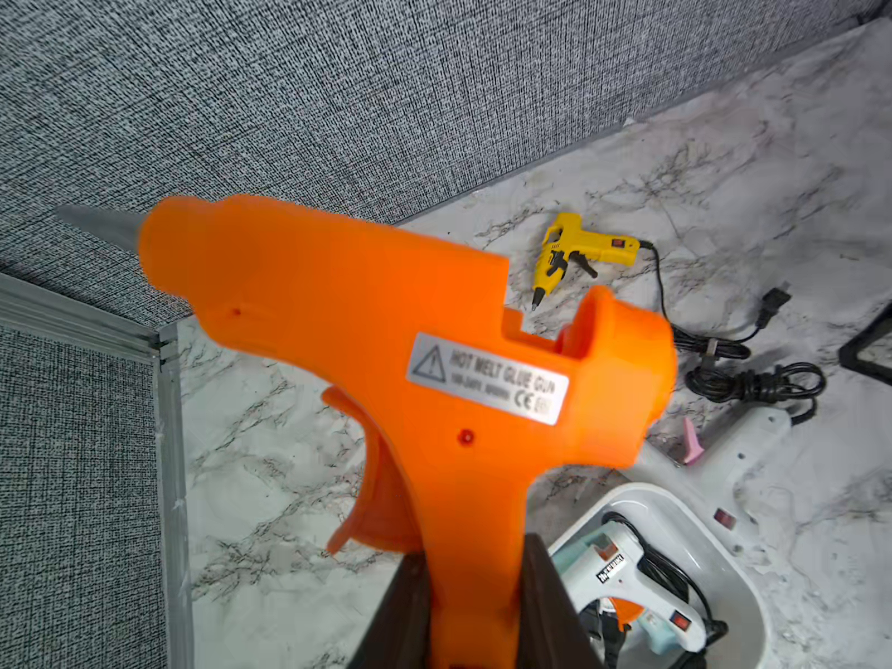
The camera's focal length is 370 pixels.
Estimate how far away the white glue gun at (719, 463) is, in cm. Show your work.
Real size ≈ 12.5 cm
Endpoints: (689, 506), (761, 406)
Size in the image = √((761 - 689)² + (506 - 406)²) = 123 px
Depth = focal length × real size / size in the image = 370 × 12.5 / 123 = 37.6 cm
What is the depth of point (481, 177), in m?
0.540
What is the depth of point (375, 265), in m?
0.064
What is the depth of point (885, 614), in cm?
33.7
